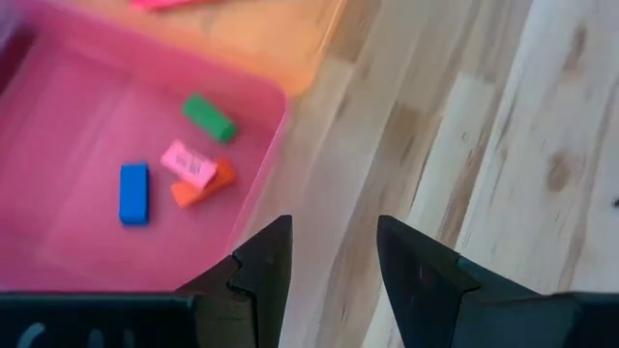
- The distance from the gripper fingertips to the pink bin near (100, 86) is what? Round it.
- 0.27 meters
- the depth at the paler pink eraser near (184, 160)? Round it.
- 0.25 meters
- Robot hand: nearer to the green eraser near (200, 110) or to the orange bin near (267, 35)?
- The green eraser
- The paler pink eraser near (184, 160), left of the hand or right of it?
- Left
